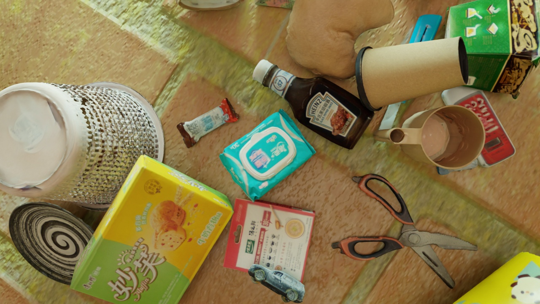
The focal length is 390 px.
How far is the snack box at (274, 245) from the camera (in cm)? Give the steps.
Edge pixels: (229, 230), (309, 245)
Real size: about 13.0 cm
Size in pixels = sqrt((309 - 229)^2 + (245 - 230)^2) = 81 px
Distance = focal length * real size / size in pixels = 390 * 13.0 / 81 = 62.6 cm
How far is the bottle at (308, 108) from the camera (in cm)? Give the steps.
Edge pixels: (255, 67), (364, 131)
Real size: about 19.7 cm
Size in pixels = sqrt((364 - 255)^2 + (131 - 67)^2) = 126 px
Distance = focal length * real size / size in pixels = 390 * 19.7 / 126 = 61.0 cm
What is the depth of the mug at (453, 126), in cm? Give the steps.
Edge pixels: (376, 131), (475, 159)
Real size: about 14.7 cm
Size in pixels = sqrt((475 - 376)^2 + (159 - 131)^2) = 103 px
Distance = focal length * real size / size in pixels = 390 * 14.7 / 103 = 55.7 cm
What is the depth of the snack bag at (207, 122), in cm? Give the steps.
Edge pixels: (182, 136), (233, 108)
Real size: about 9.8 cm
Size in pixels = sqrt((233 - 182)^2 + (136 - 108)^2) = 58 px
Distance = focal length * real size / size in pixels = 390 * 9.8 / 58 = 65.9 cm
